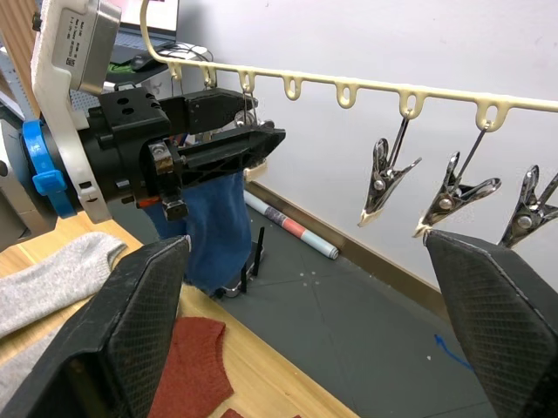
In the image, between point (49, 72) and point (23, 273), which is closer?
point (49, 72)

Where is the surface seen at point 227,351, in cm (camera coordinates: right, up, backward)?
(-5.3, -14.8, -34.6)

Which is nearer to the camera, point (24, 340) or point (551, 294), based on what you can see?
point (551, 294)

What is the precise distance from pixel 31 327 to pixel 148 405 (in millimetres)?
371

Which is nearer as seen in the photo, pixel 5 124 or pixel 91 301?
pixel 91 301

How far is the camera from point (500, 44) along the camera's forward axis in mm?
706

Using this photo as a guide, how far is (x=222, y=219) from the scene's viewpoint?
0.30 meters

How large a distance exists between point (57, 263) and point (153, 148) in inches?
12.64

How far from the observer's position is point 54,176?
0.518 feet

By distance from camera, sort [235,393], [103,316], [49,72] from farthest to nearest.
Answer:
[235,393] > [49,72] > [103,316]

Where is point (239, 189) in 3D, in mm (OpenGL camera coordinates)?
(-35, 15, -299)

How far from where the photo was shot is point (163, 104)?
0.21 metres

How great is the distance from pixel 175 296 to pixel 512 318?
0.261ft

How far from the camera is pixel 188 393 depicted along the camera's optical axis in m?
0.31

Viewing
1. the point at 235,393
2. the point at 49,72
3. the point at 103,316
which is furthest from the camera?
the point at 235,393

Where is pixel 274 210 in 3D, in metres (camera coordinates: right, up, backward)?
(-0.021, -0.014, -1.360)

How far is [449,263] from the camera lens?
9.3 cm

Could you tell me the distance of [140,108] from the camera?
17.5 cm

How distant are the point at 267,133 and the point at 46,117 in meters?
0.12

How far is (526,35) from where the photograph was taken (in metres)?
0.67

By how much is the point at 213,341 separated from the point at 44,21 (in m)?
0.30

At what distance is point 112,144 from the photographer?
0.17m

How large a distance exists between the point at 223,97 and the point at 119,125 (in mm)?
85
